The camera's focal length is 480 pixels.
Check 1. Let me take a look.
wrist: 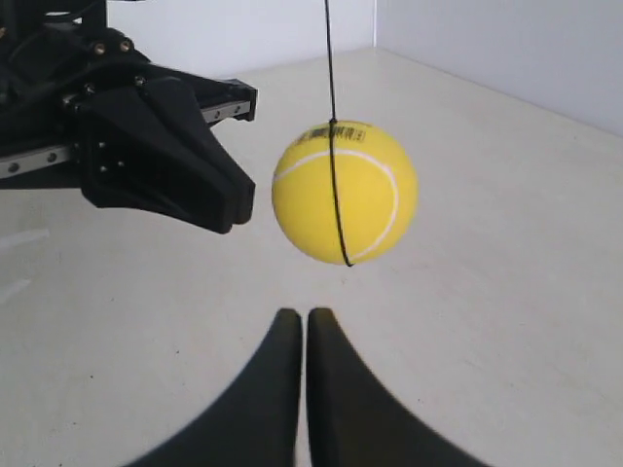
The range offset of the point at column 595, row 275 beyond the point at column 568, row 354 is 0.058 m.
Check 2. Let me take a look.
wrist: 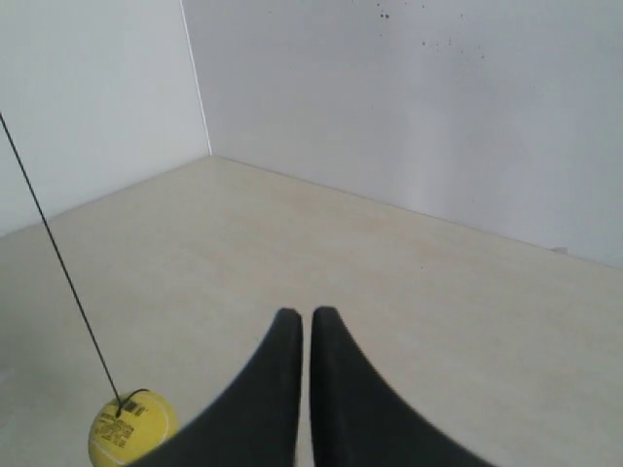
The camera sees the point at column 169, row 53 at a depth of 1.016 m.
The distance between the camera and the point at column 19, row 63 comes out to 0.816 m.
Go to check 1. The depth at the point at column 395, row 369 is 0.289 m.
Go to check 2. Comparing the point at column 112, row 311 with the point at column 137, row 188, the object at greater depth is the point at column 137, row 188.
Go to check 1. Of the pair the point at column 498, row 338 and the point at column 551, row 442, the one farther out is the point at column 498, row 338.
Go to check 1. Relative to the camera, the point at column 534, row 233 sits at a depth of 0.397 m.
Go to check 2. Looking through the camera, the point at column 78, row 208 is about 0.977 m away.
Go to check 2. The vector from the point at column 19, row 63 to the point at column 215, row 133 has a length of 0.417 m.
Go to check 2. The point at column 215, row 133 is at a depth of 1.130 m.
